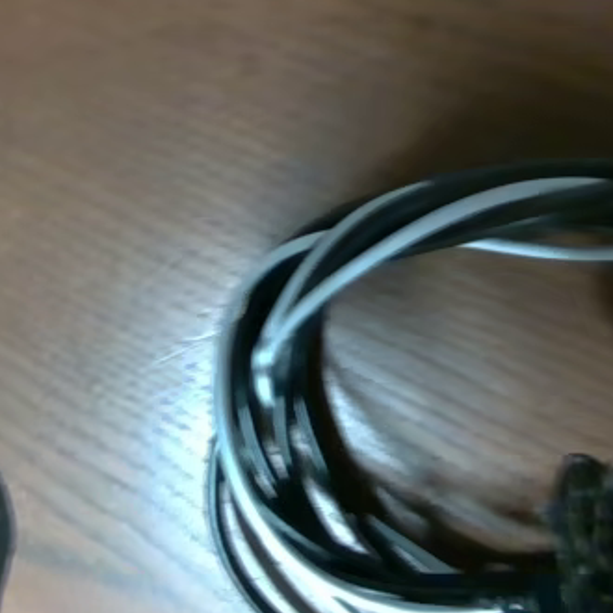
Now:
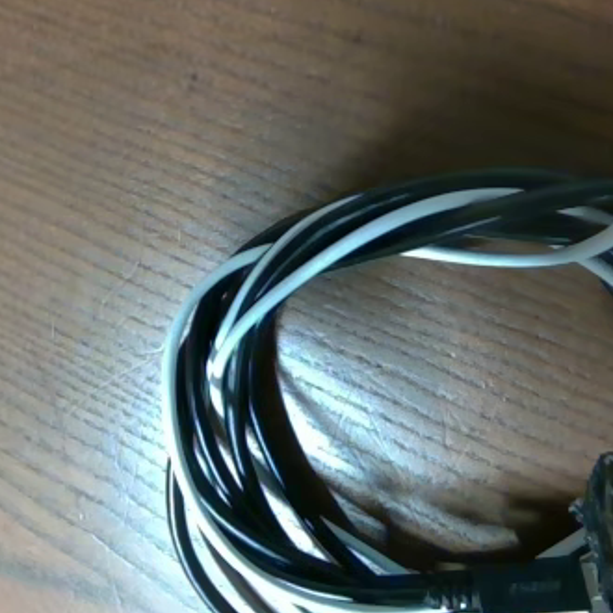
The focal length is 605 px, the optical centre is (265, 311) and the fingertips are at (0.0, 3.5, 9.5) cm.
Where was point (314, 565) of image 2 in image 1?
[357, 560]
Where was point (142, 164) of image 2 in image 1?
[190, 147]
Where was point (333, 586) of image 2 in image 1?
[378, 582]
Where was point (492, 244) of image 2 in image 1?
[561, 236]
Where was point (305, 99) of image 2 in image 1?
[366, 83]
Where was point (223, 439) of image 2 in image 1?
[270, 431]
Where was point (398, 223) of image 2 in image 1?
[467, 212]
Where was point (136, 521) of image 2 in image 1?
[172, 510]
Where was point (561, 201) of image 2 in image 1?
out of view
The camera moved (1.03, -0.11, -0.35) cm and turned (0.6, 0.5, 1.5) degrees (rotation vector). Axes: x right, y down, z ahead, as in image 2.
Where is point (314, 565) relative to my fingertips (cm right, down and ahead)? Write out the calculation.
In image 1: (357, 560)
Lens distortion: small
Corrected for the turn = (357, 560) rotated by (-0.6, -0.5, -1.5) degrees = (359, 565)
Shift in x = 359 − 314 = 45 px
Pixels from centre = 359 − 265 = 94 px
Depth = (focal length × move right − pixels from centre × move ahead) ÷ shift = (605 × 1.03 − 94 × (-0.35)) ÷ 45 = (623.15 − (-32.9)) ÷ 45 = 656.05 ÷ 45 = 14.6 cm
Right of the camera = (x − centre x) × depth ÷ focal length = (314 − 265) × 14.6 ÷ 605 = 1.2 cm
Down from the camera = (y − centre y) × depth ÷ focal length = (565 − 311) × 14.6 ÷ 605 = 6.1 cm
Offset = (right, down, depth) − fingertips = (1.2, 6.1, 14.6) − (0.0, 3.5, 9.5) = (1.2, 2.6, 5.1) cm
Between the fingers? no
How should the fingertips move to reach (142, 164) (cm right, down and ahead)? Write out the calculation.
In image 1: (190, 147)
Lens distortion: small
Corrected for the turn = (190, 147) rotated by (-0.6, -0.5, -1.5) degrees = (181, 156)
Shift in x = 181 − 142 = 39 px
Pixels from centre = 181 − 265 = -84 px
Depth = (focal length × move right − pixels from centre × move ahead) ÷ shift = (605 × 1.03 − (-84) × (-0.35)) ÷ 39 = (623.15 − 29.4) ÷ 39 = 593.75 ÷ 39 = 15.2 cm
Right of the camera = (x − centre x) × depth ÷ focal length = (142 − 265) × 15.2 ÷ 605 = -3.1 cm
Down from the camera = (y − centre y) × depth ÷ focal length = (164 − 311) × 15.2 ÷ 605 = -3.7 cm
Offset = (right, down, depth) − fingertips = (-3.1, -3.7, 15.2) − (0.0, 3.5, 9.5) = (-3.1, -7.2, 5.7) cm
Between the fingers? no
